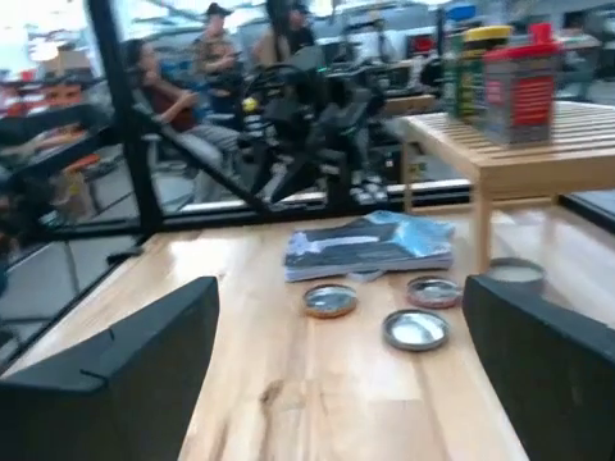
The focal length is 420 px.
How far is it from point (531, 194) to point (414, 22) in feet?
13.88

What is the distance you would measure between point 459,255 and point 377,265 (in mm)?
116

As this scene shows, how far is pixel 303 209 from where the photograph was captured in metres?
0.77

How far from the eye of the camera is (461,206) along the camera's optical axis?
728 mm

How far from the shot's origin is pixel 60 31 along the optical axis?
11.792ft

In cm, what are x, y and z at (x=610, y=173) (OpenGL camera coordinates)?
(22.6, 4.3, -30.8)

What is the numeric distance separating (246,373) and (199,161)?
467mm

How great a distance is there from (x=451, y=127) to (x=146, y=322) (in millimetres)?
502

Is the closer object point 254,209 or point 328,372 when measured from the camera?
point 328,372

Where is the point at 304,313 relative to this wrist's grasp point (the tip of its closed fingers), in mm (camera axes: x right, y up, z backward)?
(-13, -74, -354)

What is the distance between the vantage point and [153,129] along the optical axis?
2.384ft

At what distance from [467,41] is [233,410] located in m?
0.46

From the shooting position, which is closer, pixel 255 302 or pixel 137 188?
pixel 255 302

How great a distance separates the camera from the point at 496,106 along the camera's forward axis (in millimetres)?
375

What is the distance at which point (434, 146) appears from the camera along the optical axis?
1.508 ft

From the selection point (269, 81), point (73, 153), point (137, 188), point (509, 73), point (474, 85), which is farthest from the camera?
point (73, 153)

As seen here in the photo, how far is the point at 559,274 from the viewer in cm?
47.5

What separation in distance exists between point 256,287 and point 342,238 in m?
0.16

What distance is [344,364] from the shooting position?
37.3 cm

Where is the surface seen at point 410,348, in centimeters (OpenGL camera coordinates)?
(9.4, -10.8, -38.0)

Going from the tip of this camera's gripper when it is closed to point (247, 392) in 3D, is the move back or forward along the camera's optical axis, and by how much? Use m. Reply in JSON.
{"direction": "forward", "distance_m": 0.244}

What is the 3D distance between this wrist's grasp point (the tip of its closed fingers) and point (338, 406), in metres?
0.25

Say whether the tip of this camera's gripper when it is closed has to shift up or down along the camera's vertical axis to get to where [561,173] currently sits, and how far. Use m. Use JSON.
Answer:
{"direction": "up", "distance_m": 0.061}

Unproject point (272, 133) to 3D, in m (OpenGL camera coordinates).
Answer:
(-0.052, 0.143, -0.613)

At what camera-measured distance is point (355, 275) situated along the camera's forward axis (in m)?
0.52

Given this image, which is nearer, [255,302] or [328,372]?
[328,372]

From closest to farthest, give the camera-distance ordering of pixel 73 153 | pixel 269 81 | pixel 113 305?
pixel 113 305 → pixel 269 81 → pixel 73 153
